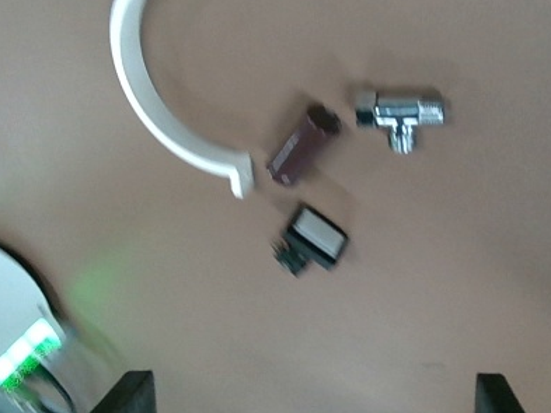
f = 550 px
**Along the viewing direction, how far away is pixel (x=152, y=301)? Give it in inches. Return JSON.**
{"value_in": 23.3}

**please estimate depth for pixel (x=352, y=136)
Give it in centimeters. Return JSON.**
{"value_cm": 39.5}

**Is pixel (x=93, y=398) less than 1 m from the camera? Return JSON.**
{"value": true}

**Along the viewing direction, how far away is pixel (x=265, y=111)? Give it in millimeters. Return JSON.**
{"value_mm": 410}

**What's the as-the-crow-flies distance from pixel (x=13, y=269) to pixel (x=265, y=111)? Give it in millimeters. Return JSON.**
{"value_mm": 362}

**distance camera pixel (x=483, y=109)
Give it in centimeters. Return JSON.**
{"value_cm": 34.7}

